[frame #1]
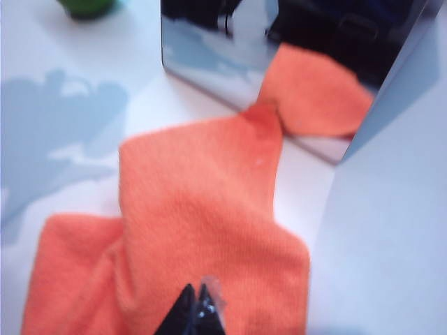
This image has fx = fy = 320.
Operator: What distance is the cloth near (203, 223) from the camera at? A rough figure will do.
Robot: I'd estimate 0.19 m.
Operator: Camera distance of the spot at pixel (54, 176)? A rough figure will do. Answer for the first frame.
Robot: I'd estimate 0.27 m.
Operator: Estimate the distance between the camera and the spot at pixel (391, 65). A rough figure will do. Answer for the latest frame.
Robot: Close to 0.19 m.
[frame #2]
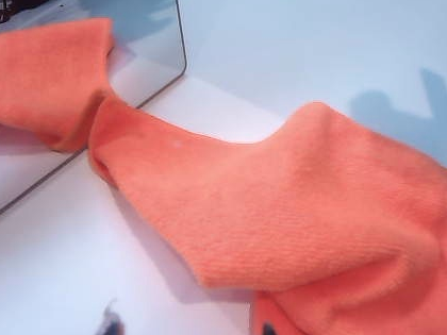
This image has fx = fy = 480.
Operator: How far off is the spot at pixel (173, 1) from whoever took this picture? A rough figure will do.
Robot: 0.36 m.
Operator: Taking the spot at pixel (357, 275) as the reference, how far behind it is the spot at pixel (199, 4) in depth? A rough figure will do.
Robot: About 0.14 m further away.
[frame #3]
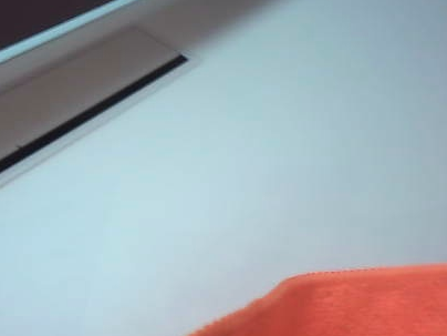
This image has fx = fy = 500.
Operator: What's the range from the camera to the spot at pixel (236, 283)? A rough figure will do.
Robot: Roughly 0.42 m from the viewpoint.
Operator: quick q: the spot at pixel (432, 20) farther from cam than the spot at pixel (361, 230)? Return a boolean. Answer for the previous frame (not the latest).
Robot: true
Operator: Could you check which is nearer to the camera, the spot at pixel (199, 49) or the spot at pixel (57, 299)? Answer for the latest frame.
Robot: Pretty sure it's the spot at pixel (57, 299).
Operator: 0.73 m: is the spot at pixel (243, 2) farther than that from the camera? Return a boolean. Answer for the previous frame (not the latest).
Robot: false
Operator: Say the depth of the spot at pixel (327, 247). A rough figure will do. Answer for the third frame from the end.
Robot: About 0.23 m.
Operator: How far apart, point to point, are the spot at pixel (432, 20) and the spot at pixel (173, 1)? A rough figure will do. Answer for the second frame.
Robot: About 0.22 m.
